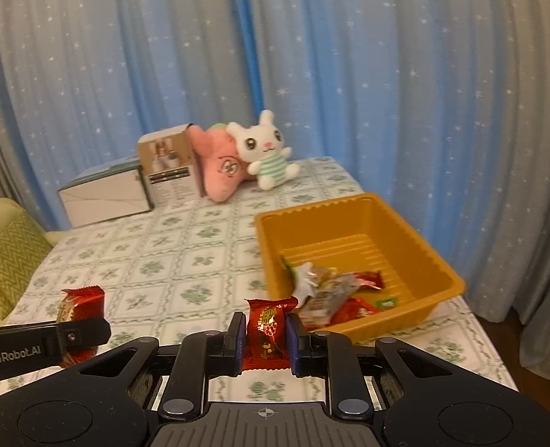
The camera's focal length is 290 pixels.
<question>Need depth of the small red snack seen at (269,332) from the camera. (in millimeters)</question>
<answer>129 millimeters</answer>
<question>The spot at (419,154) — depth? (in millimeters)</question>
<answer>882 millimeters</answer>
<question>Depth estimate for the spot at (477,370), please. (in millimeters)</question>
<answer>250 millimeters</answer>
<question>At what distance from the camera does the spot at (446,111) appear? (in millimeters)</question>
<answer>804 millimeters</answer>
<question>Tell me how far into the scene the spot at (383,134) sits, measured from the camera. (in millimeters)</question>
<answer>907 millimeters</answer>
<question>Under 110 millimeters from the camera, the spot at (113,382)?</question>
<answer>Yes</answer>
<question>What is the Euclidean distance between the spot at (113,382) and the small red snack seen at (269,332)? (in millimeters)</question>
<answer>81 millimeters</answer>
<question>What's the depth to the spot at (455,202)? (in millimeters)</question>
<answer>979 millimeters</answer>
